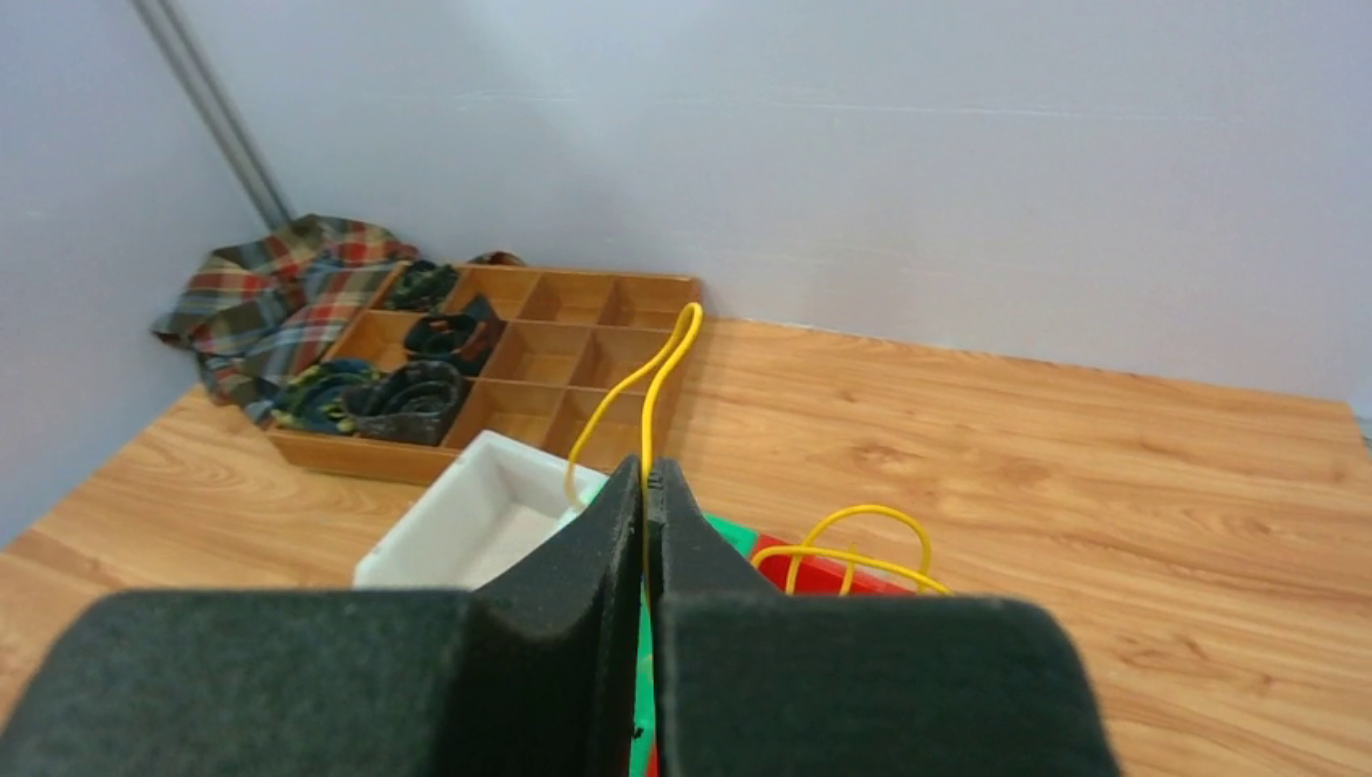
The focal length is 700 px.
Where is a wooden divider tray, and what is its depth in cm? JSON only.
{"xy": [588, 319], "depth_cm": 75.4}
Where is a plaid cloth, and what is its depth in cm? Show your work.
Position in the image: (279, 290)
Edges: (201, 377), (346, 221)
Span in the image = √((346 - 201)² + (377 - 221)²) = 213 px
Actual span ≈ 24.2 cm
Depth = focal length × actual span / span in the image = 700 × 24.2 / 213 = 79.5 cm
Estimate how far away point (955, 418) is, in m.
0.612
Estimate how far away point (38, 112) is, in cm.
64.9
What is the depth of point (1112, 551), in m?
0.503
